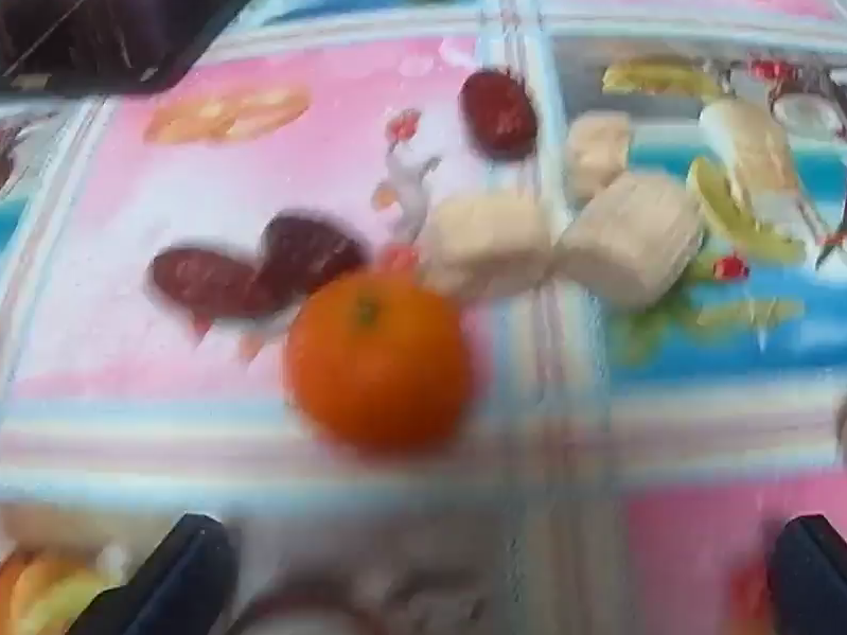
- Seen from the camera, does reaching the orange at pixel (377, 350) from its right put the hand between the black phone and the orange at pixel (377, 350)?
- No
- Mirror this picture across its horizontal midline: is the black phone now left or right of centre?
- Left
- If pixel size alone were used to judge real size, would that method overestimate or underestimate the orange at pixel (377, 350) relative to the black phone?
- Overestimate
